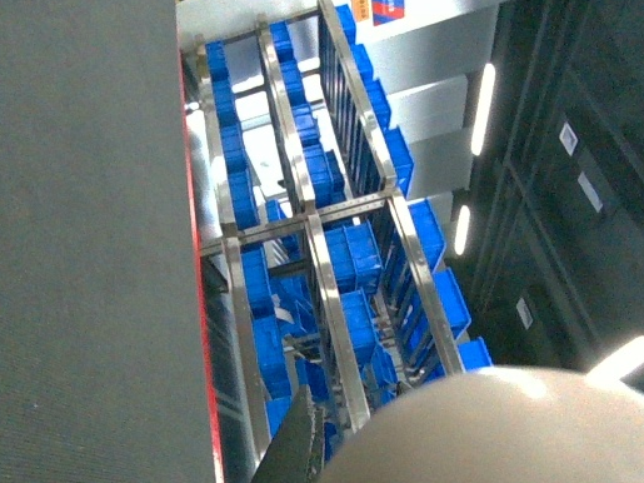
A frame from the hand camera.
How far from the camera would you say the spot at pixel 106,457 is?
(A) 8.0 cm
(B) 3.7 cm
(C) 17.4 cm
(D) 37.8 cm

(D) 37.8 cm

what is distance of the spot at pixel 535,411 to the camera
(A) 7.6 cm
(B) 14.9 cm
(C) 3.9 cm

(A) 7.6 cm

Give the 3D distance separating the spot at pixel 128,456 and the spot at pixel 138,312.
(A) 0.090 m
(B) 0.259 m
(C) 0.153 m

(C) 0.153 m

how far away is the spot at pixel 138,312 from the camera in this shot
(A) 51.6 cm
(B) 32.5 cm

(A) 51.6 cm

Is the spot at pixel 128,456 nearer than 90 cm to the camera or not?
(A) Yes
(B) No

(A) Yes

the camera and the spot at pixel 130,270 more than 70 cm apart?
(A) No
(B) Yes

(A) No

